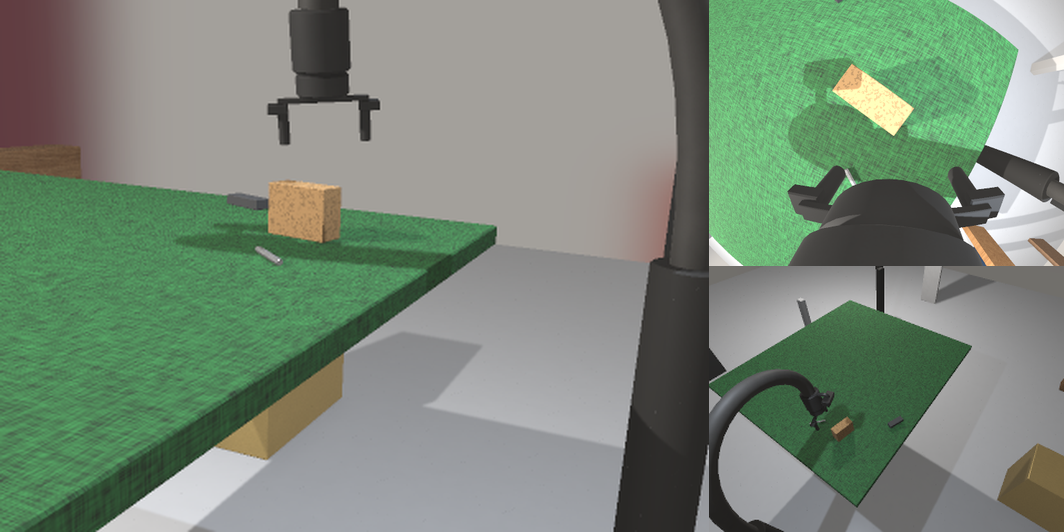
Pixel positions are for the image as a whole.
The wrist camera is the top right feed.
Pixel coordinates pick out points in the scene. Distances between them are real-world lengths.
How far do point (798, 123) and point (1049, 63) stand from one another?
173.3 centimetres

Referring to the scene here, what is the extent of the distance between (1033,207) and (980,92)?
2.119 metres

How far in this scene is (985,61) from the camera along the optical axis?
0.783 ft

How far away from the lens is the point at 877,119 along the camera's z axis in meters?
0.185

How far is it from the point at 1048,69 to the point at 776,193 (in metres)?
1.848

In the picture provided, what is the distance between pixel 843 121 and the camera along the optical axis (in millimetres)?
256

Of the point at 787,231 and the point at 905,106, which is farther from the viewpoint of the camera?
the point at 787,231

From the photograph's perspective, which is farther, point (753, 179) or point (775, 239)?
point (775, 239)

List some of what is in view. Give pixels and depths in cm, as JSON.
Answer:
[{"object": "box", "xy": [872, 99], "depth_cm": 18.2}]

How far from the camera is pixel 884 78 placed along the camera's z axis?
0.809ft

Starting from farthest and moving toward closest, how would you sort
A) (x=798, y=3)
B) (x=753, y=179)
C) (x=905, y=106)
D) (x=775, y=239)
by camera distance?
(x=775, y=239) → (x=753, y=179) → (x=798, y=3) → (x=905, y=106)

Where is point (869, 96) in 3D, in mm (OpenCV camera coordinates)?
(-20, -42, 182)

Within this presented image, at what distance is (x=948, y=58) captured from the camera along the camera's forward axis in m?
0.240

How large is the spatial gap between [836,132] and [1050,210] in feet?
9.199

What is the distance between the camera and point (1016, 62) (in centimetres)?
105.5

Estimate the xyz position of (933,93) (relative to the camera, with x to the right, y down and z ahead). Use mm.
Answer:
(75, -64, 248)

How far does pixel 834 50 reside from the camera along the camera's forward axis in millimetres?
241

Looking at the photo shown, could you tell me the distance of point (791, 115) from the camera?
10.04 inches
